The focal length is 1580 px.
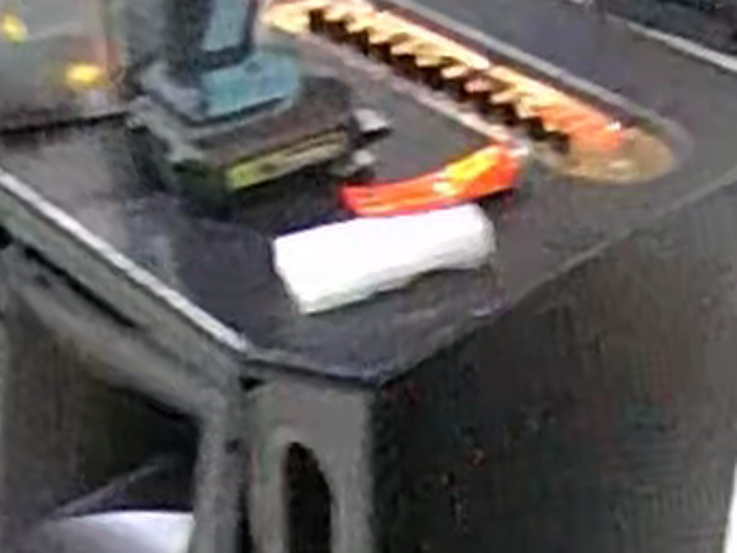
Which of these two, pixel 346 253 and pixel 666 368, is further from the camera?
pixel 666 368

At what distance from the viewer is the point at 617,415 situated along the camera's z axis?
0.788m

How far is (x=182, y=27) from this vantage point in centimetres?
70.2

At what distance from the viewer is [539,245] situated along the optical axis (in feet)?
2.252

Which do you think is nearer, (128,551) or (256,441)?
(256,441)

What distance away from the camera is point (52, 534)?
876mm

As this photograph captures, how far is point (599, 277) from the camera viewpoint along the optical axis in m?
0.706

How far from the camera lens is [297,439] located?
0.701m

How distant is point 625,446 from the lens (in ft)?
2.633

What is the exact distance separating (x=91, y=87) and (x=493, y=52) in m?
0.224

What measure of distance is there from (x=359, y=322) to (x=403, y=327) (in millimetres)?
18

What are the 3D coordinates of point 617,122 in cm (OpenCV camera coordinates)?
(12.6, -7.8, 79.6)

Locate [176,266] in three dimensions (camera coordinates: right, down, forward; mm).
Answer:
(-80, -5, 685)

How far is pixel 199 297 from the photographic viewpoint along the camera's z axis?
66.7 centimetres

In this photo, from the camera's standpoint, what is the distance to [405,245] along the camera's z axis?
0.669 metres

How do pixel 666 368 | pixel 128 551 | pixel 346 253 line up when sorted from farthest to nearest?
pixel 128 551, pixel 666 368, pixel 346 253

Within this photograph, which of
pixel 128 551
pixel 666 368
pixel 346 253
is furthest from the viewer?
pixel 128 551

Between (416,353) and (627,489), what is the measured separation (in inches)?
9.27

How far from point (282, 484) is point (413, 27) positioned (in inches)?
11.44

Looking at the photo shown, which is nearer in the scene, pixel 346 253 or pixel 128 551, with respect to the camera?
pixel 346 253

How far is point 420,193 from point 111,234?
5.36 inches

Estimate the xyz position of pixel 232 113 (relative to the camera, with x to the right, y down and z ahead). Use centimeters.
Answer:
(-5.9, -7.2, 70.6)

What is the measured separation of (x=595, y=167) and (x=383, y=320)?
0.170 m
